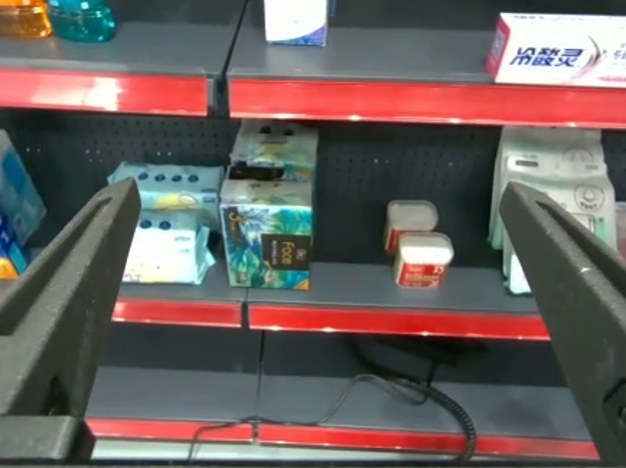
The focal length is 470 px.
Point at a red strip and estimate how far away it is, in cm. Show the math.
Pixel: (16, 87)
Edge pixels: (16, 106), (18, 68)
Size in pixels = √((18 - 16)² + (106 - 68)²) = 38 px
True size ≈ 4.1 cm
Distance from the camera = focal length × true size / size in pixels = 470 × 4.1 / 38 = 50.7 cm
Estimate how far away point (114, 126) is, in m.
0.875
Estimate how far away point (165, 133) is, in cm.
88.5
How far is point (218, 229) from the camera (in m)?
0.817
